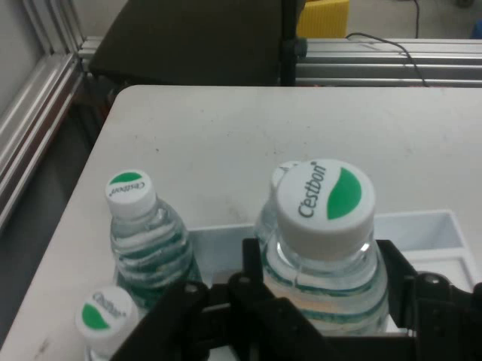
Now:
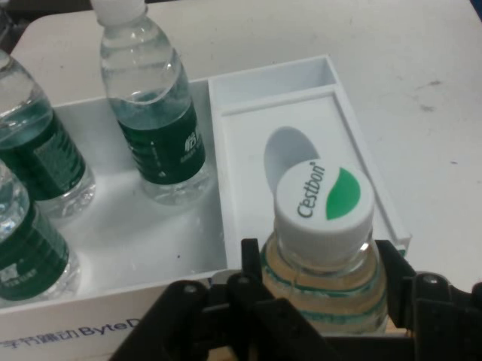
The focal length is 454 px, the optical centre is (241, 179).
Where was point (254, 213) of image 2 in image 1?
out of view
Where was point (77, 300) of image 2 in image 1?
out of view
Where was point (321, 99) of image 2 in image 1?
[450, 263]
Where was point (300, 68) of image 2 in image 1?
[423, 219]
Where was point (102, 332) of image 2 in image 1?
out of view
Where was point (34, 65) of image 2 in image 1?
[128, 144]
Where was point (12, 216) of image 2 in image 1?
out of view
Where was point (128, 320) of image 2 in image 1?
out of view
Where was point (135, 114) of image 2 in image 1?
hidden
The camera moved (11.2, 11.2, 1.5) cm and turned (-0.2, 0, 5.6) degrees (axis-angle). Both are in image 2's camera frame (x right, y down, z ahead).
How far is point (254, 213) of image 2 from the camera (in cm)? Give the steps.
Match in image 1: out of view, so can't triangulate
Depth by eye ~ 29.5 cm
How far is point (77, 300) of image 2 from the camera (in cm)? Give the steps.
Match in image 1: out of view, so can't triangulate
Depth by eye ~ 26.9 cm
